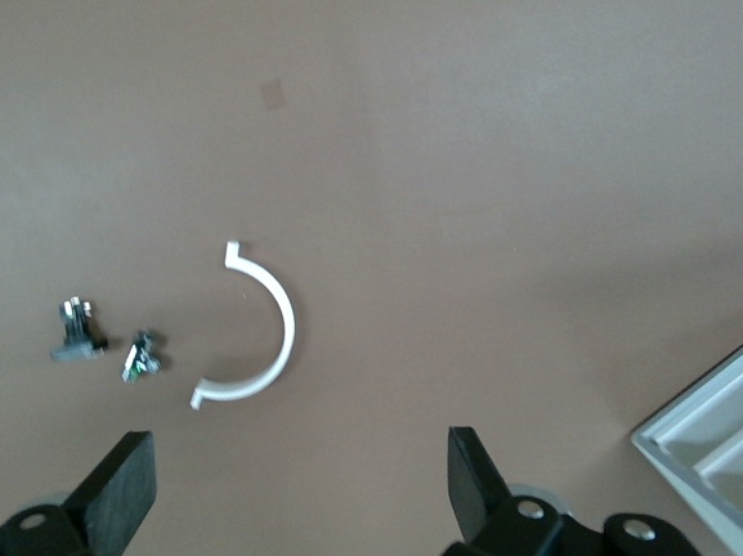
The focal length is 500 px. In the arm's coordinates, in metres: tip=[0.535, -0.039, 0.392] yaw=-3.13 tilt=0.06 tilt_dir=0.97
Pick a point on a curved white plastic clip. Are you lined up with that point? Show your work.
Curved white plastic clip: pixel (220, 391)
Where the gripper would land: (338, 258)
Gap right in the image ≈ -0.137 m
Gap up in the image ≈ -0.149 m
Image right, in the arm's axes = (cos(yaw), sin(yaw)) = (cos(-3.13), sin(-3.13)) = (-1.000, -0.012)
Image up, in the arm's axes = (-sin(yaw), cos(yaw)) = (0.012, -1.000)
Move = gap right × image right + gap up × image up = -0.137 × (-1.000, -0.012) + (-0.149) × (0.012, -1.000) = (0.135, 0.151) m
Goal = tip + move = (0.535, -0.039) + (0.135, 0.151) = (0.670, 0.112) m
Distance to move = √(0.135² + 0.151²) = 0.203 m
Lined up (within 0.02 m)? 0.203 ≥ 0.02, so no
